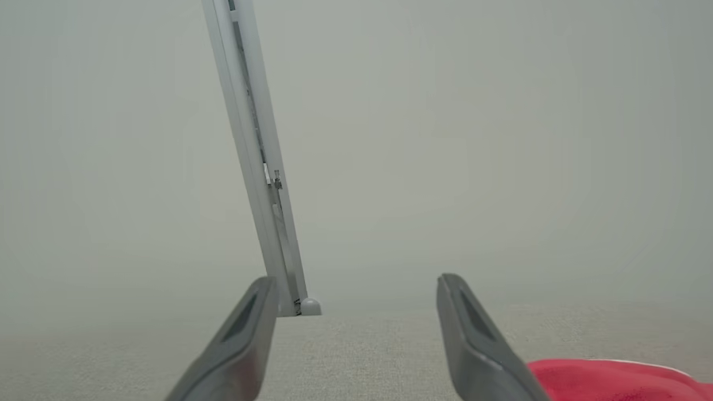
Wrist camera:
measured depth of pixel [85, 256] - 791 mm
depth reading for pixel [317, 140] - 695 mm
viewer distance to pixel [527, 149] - 651 mm
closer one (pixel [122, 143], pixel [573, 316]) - pixel [573, 316]
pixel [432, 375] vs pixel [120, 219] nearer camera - pixel [432, 375]
